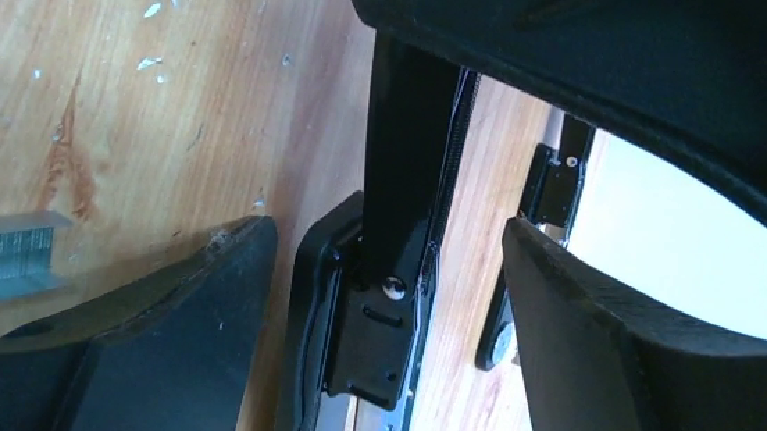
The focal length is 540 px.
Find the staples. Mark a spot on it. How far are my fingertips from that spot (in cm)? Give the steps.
Where the fingertips would meet: pixel (386, 232), depth ≈ 14.9 cm
Staples: pixel (18, 252), depth ≈ 9.9 cm
Ahead = object depth − fingertip depth = 9.9 − 14.9 = -5.0 cm
Right of the fingertips ≈ -6.6 cm
Down from the fingertips ≈ -0.3 cm
Straight-line distance = √(ahead² + right² + down²) = √((-5.0)² + (-6.6)² + (-0.3)²) = 8.3 cm
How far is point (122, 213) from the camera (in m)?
0.12
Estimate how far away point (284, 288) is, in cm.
16.8
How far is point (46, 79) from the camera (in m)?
0.10
